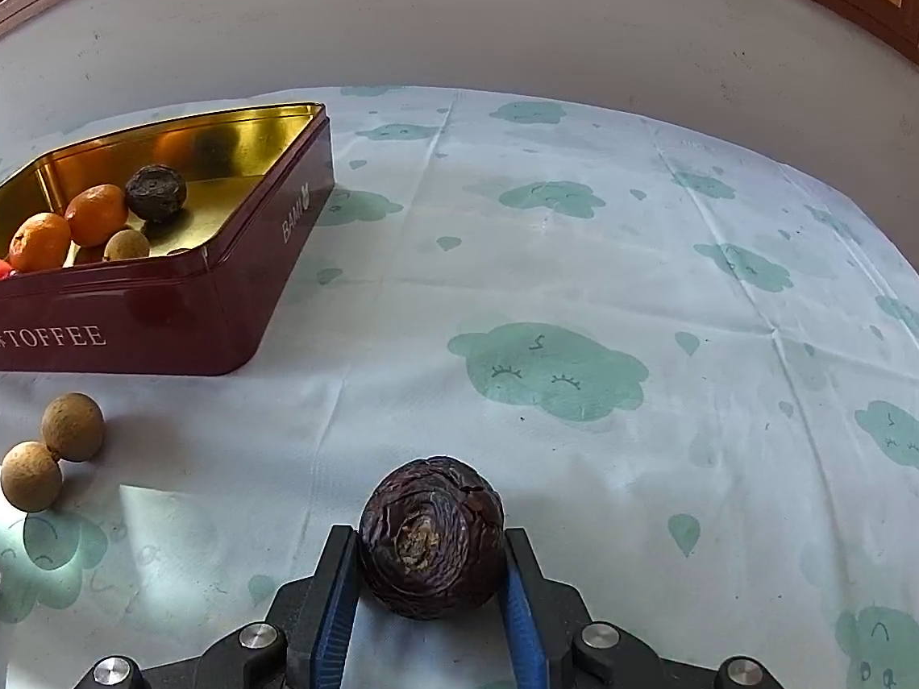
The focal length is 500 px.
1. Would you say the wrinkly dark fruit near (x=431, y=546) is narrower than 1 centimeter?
no
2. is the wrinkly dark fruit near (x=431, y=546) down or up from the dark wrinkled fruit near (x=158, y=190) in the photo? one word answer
down
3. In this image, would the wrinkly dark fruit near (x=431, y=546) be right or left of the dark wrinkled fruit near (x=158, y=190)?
right
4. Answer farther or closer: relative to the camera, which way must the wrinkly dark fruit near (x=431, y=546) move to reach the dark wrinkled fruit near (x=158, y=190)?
farther
